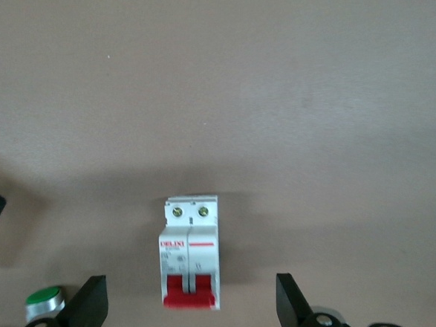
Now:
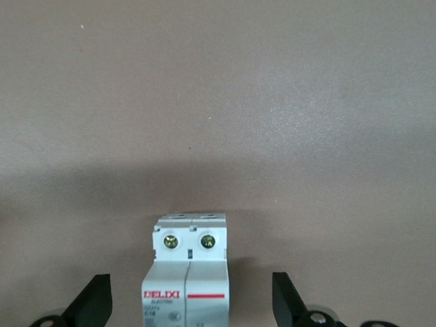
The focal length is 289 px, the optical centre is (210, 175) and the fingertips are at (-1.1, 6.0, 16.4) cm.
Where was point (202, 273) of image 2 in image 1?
[199, 231]
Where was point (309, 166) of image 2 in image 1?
[280, 158]
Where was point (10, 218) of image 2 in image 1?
[56, 200]
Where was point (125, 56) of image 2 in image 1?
[141, 78]
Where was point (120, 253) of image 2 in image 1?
[139, 225]
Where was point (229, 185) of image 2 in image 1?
[220, 174]
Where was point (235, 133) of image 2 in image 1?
[224, 134]
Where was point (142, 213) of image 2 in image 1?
[155, 196]
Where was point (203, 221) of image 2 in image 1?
[200, 198]
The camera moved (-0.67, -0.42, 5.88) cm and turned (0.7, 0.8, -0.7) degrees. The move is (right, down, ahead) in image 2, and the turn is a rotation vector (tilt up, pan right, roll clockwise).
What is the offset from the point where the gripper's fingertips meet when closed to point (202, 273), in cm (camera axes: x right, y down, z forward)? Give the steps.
Match in image 1: (199, 231)
Lens distortion: small
Corrected for the turn = (199, 231) rotated by (-0.7, -0.8, 0.7) degrees = (194, 235)
Parallax in y = 235 - 273 = -38 px
Pixels from centre = 235 - 175 = 60 px
Depth = (focal length * move down - pixels from centre * move ahead) / parallax = (289 * (-0.42) - 60 * 5.88) / (-38) = (-121.38 - 352.8) / (-38) = -474.18 / (-38) = 12.5 cm
Right of the camera = (x - centre x) * depth / focal length = (202 - 210) * 12.5 / 289 = -0.3 cm
Down from the camera = (y - centre y) * depth / focal length = (273 - 175) * 12.5 / 289 = 4.2 cm
From the fingertips = (right, down, depth) - fingertips = (-0.3, 4.2, 12.5) - (-1.1, 6.0, 16.4) = (0.8, -1.8, -3.9) cm
Would the fingertips close on that exact spot? no
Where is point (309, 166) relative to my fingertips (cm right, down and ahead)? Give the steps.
Match in image 1: (280, 158)
Lens distortion: small
Corrected for the turn = (280, 158) rotated by (-0.7, -0.8, 0.7) degrees = (276, 162)
Parallax in x = 276 - 309 = -33 px
Pixels from centre = 276 - 210 = 66 px
Depth = (focal length * move right - pixels from centre * move ahead) / parallax = (289 * (-0.67) - 66 * 5.88) / (-33) = (-193.63 - 388.08) / (-33) = -581.71 / (-33) = 17.6 cm
Right of the camera = (x - centre x) * depth / focal length = (309 - 210) * 17.6 / 289 = 6.0 cm
Down from the camera = (y - centre y) * depth / focal length = (166 - 175) * 17.6 / 289 = -0.5 cm
From the fingertips = (right, down, depth) - fingertips = (6.0, -0.5, 17.6) - (-1.1, 6.0, 16.4) = (7.1, -6.5, 1.2) cm
Would the fingertips close on that exact spot? no
